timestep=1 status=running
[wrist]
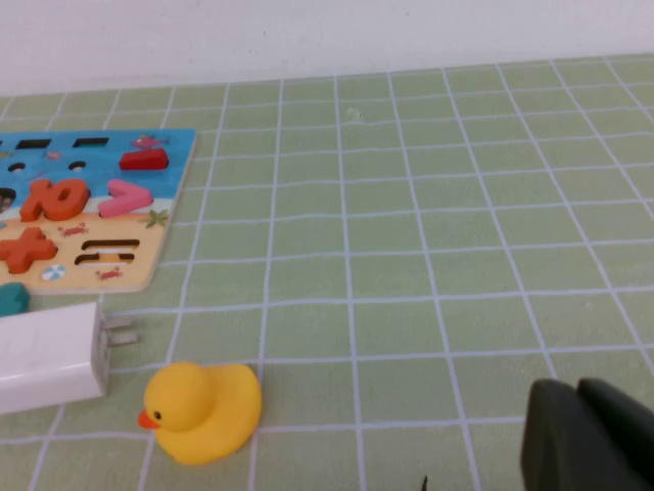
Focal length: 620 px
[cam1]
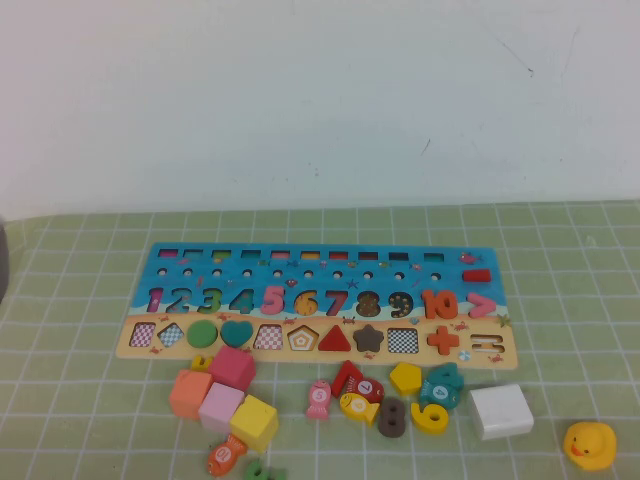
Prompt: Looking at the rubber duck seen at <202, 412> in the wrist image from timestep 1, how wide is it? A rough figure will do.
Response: 2 inches

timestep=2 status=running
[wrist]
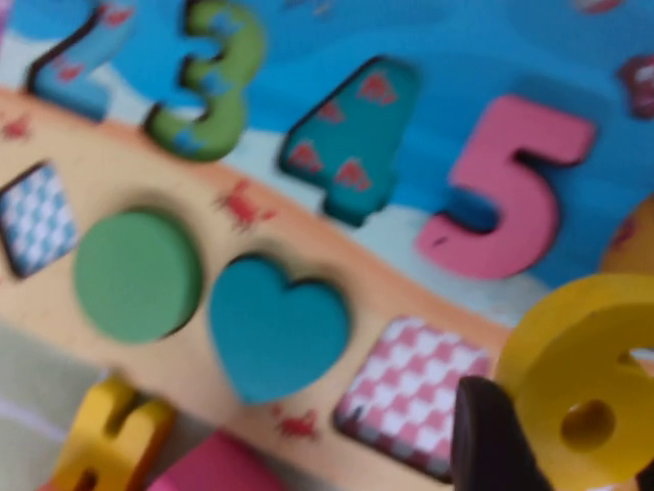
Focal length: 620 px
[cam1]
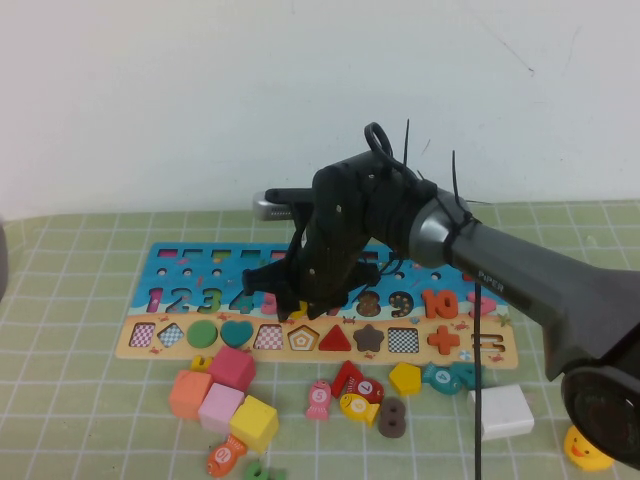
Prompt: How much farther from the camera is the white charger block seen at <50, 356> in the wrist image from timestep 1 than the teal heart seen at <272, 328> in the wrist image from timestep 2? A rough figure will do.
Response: 5 inches

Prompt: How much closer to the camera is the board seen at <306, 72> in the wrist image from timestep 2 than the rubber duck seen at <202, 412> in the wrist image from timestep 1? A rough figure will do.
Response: 4 inches

